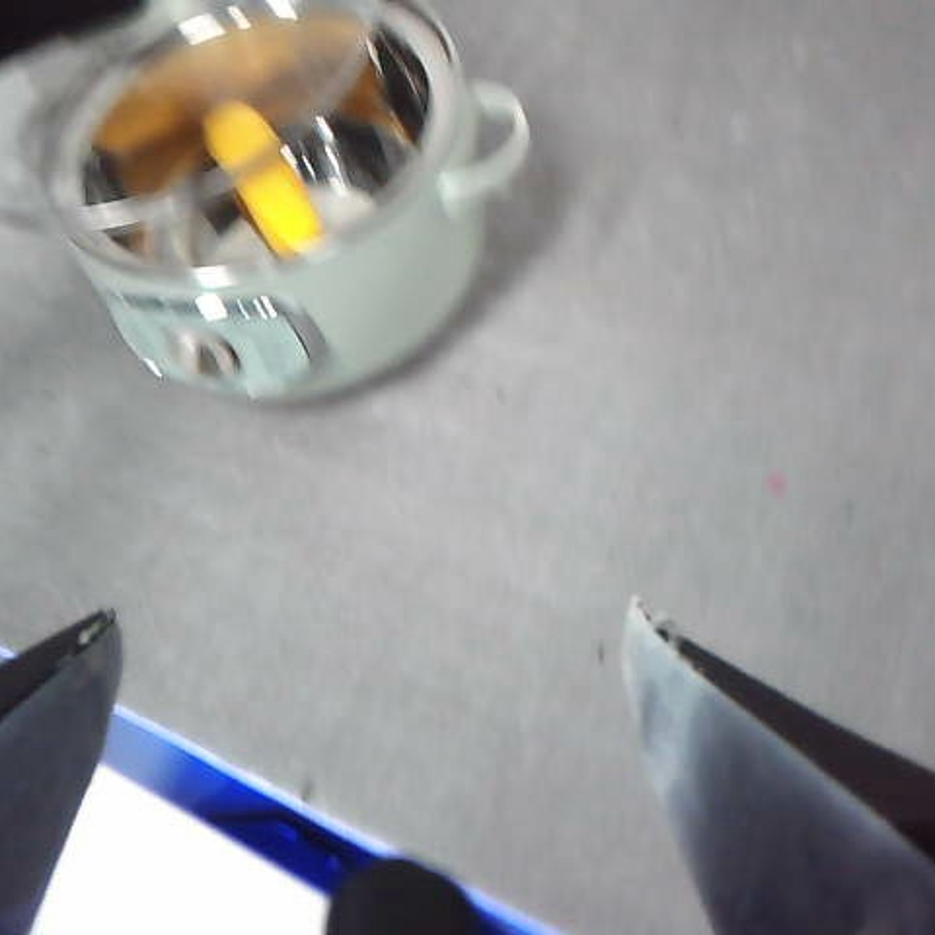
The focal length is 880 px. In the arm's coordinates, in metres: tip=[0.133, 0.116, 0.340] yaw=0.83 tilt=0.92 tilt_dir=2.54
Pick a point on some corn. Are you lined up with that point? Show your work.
Corn: pixel (261, 182)
Going straight down, the gripper lands at: (503, 893)
Error right in the image: about -0.116 m
Error up in the image: about 0.367 m
Image right, in the arm's axes = (cos(yaw), sin(yaw)) = (cos(0.83), sin(0.83)) = (0.675, 0.738)
Image up, in the arm's axes = (-sin(yaw), cos(yaw)) = (-0.738, 0.675)
Move = error right * image right + error up * image up = -0.116 * (0.675, 0.738) + 0.367 * (-0.738, 0.675) = (-0.349, 0.162) m
Target = tip + move = (0.133, 0.116) + (-0.349, 0.162) = (-0.216, 0.278) m
Length of the move = sqrt((-0.349)^2 + 0.162^2) = 0.385 m
Lined up (within 0.02 m)? 0.385 >= 0.02, so no
